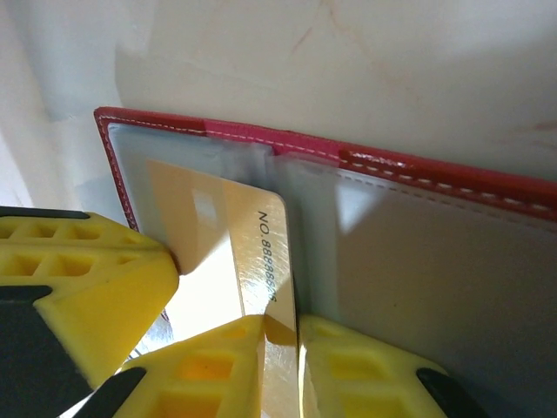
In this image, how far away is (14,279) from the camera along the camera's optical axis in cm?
8.8

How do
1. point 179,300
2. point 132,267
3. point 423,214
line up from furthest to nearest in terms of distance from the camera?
point 179,300 > point 132,267 > point 423,214

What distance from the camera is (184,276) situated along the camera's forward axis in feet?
0.384

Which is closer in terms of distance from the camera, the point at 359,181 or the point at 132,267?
the point at 359,181

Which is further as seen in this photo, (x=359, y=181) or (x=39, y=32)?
(x=39, y=32)

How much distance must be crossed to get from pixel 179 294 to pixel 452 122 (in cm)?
11.0

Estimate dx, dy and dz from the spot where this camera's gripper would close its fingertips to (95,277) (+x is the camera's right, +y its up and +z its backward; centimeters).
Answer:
(-5.2, 1.5, -0.1)

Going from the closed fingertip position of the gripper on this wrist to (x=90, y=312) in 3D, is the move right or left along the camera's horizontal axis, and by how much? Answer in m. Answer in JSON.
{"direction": "left", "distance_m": 0.051}

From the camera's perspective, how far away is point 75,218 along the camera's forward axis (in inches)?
4.75

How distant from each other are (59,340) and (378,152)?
0.090 m

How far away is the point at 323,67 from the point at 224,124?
31mm

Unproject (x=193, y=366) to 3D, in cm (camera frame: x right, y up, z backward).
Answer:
(-1.8, -3.3, -7.2)

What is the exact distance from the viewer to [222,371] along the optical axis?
72 millimetres

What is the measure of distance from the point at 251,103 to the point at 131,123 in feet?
0.170

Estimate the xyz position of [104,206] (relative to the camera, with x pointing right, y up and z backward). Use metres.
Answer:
(-0.091, 0.001, -0.180)

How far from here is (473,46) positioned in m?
0.045

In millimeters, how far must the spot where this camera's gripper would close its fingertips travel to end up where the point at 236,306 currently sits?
15

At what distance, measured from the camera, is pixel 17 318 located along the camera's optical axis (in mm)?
82

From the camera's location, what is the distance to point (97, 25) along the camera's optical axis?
10.9 cm

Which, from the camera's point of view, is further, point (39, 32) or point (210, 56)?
point (39, 32)

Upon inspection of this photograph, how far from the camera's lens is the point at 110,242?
0.112 meters

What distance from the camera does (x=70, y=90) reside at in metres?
0.146

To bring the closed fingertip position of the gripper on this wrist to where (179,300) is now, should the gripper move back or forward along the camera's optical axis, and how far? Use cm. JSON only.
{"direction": "forward", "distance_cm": 3.7}

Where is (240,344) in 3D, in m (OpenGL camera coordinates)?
(-0.008, -0.029, -0.073)

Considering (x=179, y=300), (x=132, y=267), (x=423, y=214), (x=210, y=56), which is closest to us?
(x=423, y=214)

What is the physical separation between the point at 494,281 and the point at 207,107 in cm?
7.4
